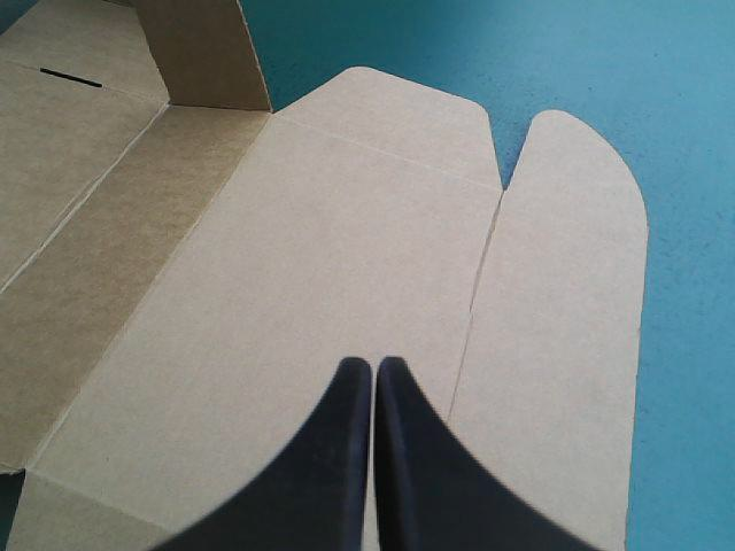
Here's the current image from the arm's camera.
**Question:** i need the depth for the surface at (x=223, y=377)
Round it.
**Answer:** 32 centimetres

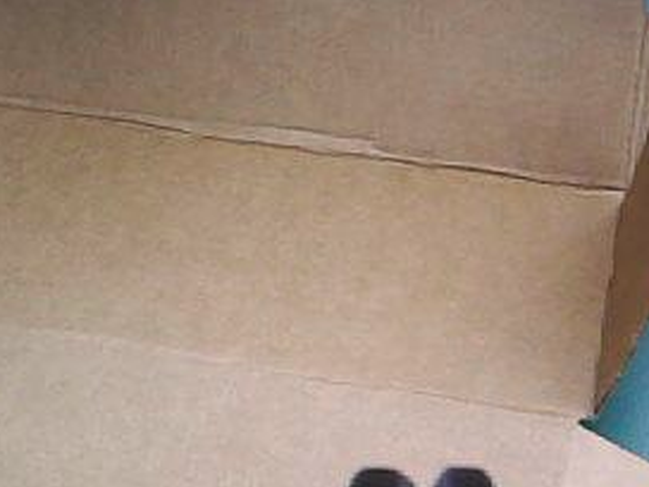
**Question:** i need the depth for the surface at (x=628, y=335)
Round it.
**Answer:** 31 centimetres

